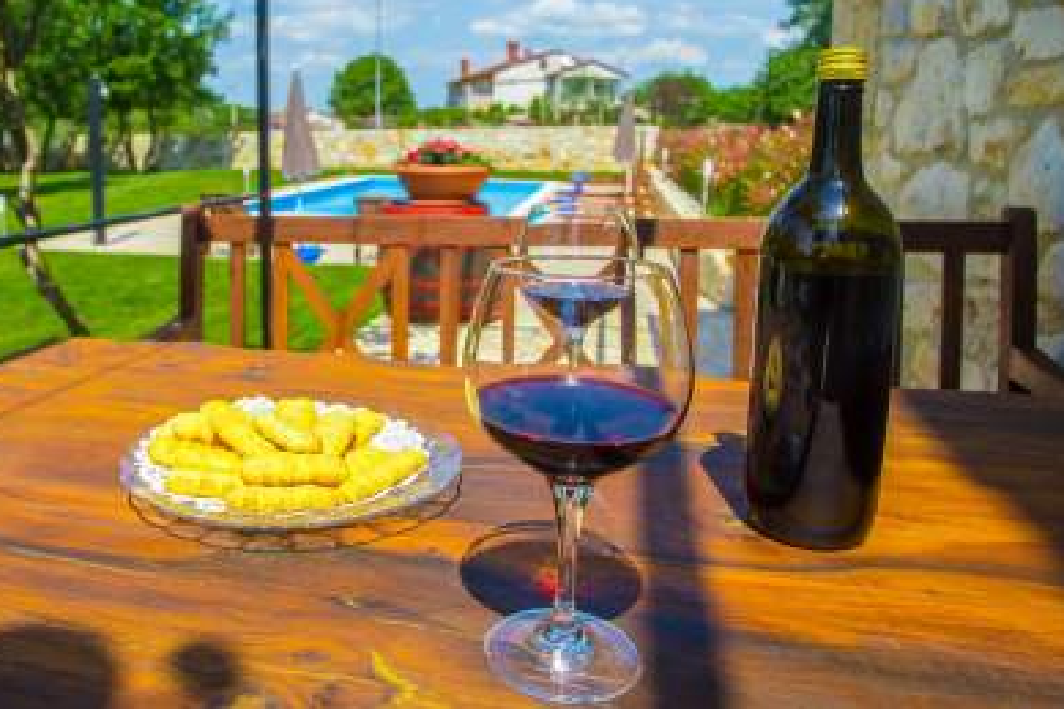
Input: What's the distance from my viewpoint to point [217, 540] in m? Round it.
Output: 0.62 m
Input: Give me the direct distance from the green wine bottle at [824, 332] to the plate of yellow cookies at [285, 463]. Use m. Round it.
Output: 0.33 m
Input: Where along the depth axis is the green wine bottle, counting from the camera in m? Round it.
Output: 0.57 m
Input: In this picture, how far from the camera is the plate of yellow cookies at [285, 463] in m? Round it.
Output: 0.64 m
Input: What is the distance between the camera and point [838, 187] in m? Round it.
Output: 0.58 m
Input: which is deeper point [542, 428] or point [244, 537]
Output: point [244, 537]
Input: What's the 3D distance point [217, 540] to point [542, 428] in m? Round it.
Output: 0.24 m
